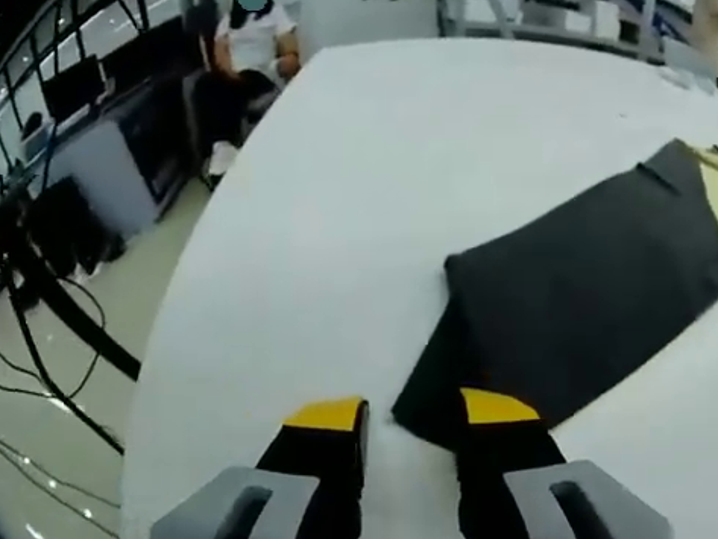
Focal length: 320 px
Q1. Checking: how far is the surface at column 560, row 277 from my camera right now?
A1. 0.144 m.

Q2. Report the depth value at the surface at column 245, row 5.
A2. 1.261 m.

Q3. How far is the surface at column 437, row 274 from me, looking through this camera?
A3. 0.168 m.

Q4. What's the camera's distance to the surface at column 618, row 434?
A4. 0.090 m.

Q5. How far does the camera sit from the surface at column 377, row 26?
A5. 1.869 m.

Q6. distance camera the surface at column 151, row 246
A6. 1.556 m.

